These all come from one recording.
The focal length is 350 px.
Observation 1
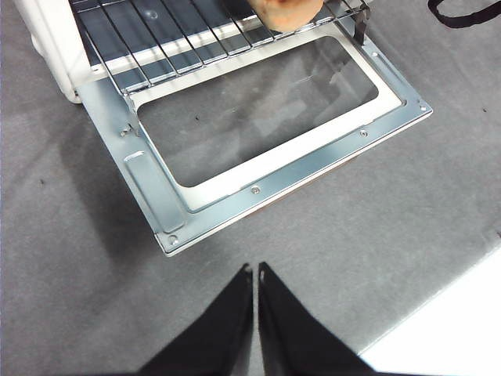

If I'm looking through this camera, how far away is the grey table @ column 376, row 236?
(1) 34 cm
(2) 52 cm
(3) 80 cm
(1) 34 cm
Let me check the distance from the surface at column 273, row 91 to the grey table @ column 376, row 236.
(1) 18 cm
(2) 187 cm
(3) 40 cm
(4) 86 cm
(1) 18 cm
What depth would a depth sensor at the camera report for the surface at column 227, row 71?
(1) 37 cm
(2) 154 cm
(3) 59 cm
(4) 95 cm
(1) 37 cm
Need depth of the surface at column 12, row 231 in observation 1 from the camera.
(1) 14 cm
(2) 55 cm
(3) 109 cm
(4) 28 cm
(4) 28 cm
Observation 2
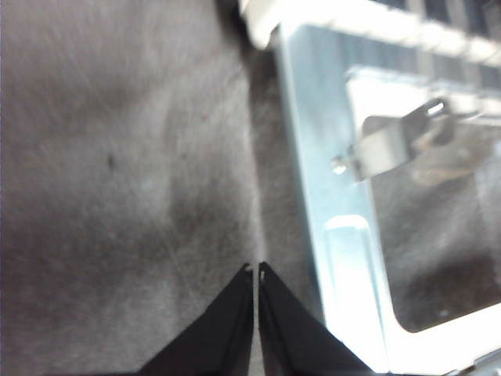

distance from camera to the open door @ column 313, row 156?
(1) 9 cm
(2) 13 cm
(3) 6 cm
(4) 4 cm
(2) 13 cm
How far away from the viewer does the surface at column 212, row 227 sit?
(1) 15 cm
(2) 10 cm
(1) 15 cm
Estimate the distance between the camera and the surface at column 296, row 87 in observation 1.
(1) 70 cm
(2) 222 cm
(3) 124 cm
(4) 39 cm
(4) 39 cm
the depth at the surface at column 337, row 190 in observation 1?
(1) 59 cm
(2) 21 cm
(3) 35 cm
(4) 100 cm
(3) 35 cm
